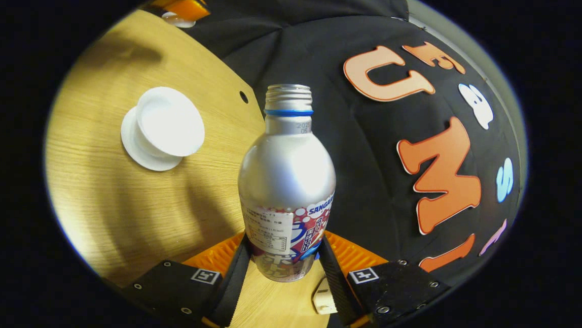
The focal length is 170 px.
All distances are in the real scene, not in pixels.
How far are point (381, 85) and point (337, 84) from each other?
0.474ft

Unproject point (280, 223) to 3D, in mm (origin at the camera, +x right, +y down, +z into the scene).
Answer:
(-6, 36, 82)

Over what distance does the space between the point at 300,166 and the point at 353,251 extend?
83 mm

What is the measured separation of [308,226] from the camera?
86 mm

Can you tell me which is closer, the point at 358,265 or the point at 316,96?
the point at 358,265

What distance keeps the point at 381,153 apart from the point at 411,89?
0.28 meters

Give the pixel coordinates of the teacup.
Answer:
(170, 122)

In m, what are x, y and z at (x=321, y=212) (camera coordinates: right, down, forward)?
(0.018, 0.031, 0.088)

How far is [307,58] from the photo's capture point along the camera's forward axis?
44.5 centimetres

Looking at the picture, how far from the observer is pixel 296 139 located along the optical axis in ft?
0.27

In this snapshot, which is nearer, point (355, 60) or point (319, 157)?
point (319, 157)

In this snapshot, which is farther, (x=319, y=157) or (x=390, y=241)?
(x=390, y=241)

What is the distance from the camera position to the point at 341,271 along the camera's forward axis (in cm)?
7.3

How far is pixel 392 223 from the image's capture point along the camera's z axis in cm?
35.8

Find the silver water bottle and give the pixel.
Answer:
[286, 177]

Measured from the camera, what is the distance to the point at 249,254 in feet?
0.38

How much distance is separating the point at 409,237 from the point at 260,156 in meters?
0.49

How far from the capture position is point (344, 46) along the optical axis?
1.412 ft

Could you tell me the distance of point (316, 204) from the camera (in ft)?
0.27
